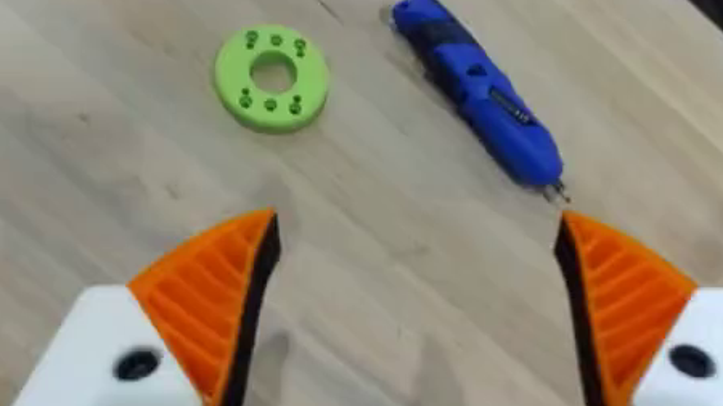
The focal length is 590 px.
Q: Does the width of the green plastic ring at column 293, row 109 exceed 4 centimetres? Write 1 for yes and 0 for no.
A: 1
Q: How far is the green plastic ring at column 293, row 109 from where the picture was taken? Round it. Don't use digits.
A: forty-seven centimetres
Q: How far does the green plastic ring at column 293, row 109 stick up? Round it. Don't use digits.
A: two centimetres
